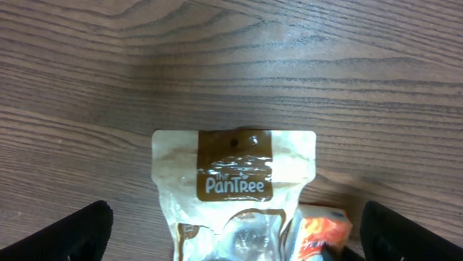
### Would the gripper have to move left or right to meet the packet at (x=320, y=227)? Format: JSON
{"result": "right"}

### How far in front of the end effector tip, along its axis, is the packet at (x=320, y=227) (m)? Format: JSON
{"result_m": 0.093}

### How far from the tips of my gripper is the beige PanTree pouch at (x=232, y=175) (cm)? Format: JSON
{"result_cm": 11.7}

